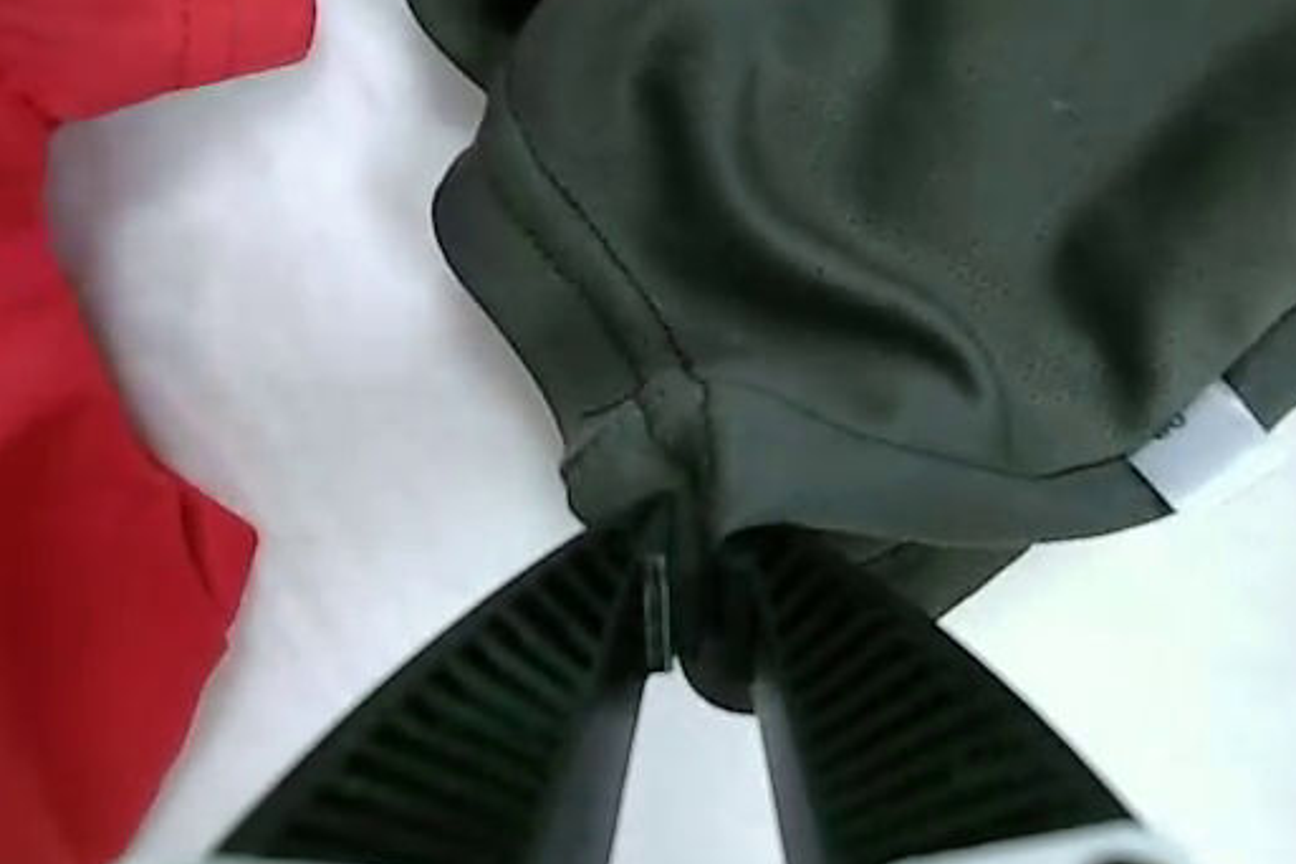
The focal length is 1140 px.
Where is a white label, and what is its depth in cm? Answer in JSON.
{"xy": [1213, 453], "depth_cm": 16.4}
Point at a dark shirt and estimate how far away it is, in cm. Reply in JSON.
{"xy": [968, 137], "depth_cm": 15.4}
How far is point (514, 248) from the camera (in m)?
0.158
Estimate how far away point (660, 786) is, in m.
0.198
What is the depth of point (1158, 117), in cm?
15.4
